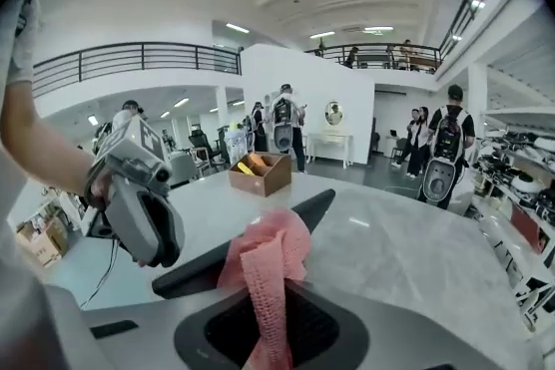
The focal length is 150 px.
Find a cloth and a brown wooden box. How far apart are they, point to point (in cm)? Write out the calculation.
Cloth: pixel (268, 254), depth ≈ 8.5 cm
Brown wooden box: pixel (270, 179), depth ≈ 48.6 cm
Difference in the image plane ≈ 11.6 cm
Depth difference = 48.6 - 8.5 = 40.1 cm
Straight-line distance = √(difference in the image plane² + depth difference²) = √(11.6² + 40.1²) = 41.7 cm
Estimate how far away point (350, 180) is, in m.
2.772
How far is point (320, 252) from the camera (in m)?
0.286
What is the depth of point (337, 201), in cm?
45.3
